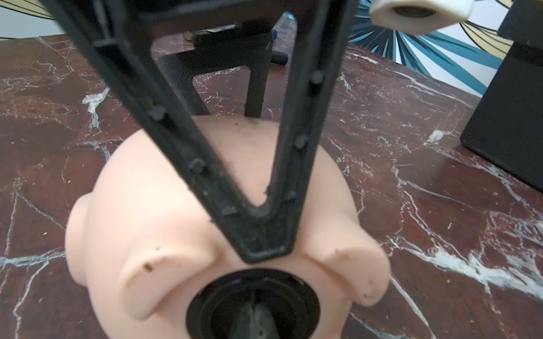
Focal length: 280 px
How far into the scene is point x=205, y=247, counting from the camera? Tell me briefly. Point x=205, y=247 lies at roughly 7.3 cm from the camera.
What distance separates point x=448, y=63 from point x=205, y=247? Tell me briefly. Measured in 3D, the distance from point x=448, y=63 to point x=205, y=247 is 52.6 cm.
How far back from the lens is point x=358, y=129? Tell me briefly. Along the camera's viewing axis, point x=358, y=129 is 31.4 cm out.
